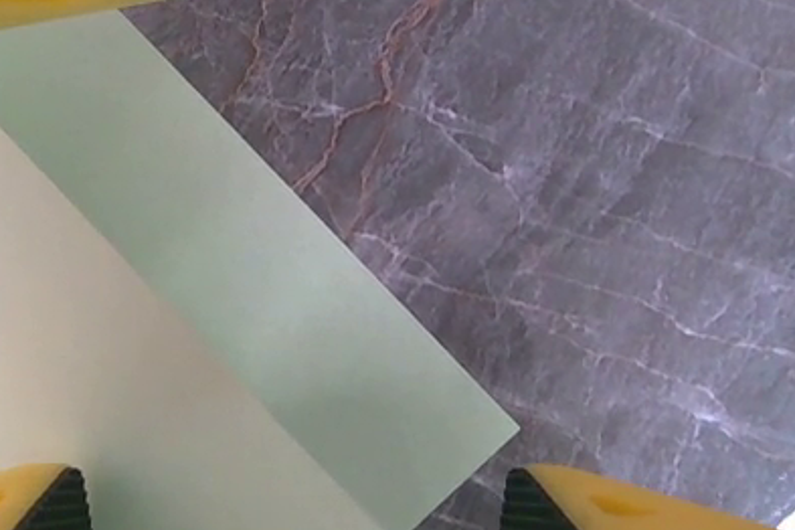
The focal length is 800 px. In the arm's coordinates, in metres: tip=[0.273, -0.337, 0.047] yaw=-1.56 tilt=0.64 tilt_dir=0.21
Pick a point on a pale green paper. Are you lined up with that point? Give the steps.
Pale green paper: at (336, 357)
Spot straight below the gripper: (293, 500)
Gap right in the image ≈ 0.001 m
Gap up in the image ≈ 0.016 m
Image right, in the arm's axes = (cos(yaw), sin(yaw)) = (cos(-1.56), sin(-1.56)) = (0.011, -1.000)
Image up, in the arm's axes = (-sin(yaw), cos(yaw)) = (1.000, 0.011)
Move = gap right × image right + gap up × image up = 0.001 × (0.011, -1.000) + 0.016 × (1.000, 0.011) = (0.016, -0.001) m
Target = tip + move = (0.273, -0.337) + (0.016, -0.001) = (0.289, -0.338) m
Length of the move = √(0.016² + (-0.001)²) = 0.016 m
Lined up (within 0.02 m)? 0.016 < 0.02, so yes
